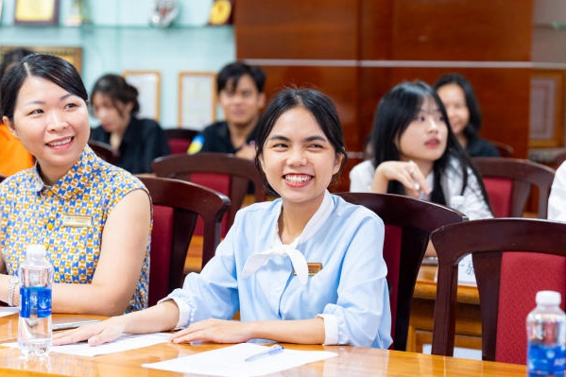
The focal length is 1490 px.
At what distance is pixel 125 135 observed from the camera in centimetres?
882

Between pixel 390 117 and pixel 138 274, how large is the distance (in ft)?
6.74

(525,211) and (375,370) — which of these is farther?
(525,211)

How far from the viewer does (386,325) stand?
339cm

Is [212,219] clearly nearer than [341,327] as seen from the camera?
No

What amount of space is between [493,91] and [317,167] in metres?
5.35

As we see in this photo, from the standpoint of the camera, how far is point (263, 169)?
364 cm

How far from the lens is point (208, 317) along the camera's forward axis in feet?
11.4

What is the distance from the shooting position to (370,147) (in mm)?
5727

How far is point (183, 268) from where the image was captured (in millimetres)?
4113

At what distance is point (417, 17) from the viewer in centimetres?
888

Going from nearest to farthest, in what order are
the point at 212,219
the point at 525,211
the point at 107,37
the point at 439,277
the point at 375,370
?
the point at 375,370, the point at 439,277, the point at 212,219, the point at 525,211, the point at 107,37

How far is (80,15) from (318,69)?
1944 millimetres

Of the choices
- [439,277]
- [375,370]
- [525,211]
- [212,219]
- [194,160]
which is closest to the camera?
[375,370]

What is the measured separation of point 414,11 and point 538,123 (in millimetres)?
1012

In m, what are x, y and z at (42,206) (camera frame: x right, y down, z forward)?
(-0.63, 0.05, 3.88)

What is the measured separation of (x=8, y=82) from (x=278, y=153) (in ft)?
2.77

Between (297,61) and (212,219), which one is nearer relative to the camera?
(212,219)

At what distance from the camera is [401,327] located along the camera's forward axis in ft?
12.1

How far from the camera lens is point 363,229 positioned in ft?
11.0

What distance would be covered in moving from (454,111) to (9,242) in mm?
4179

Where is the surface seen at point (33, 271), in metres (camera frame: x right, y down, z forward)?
(-0.49, 0.16, 2.93)

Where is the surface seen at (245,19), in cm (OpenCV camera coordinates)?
(-24, -108, 950)
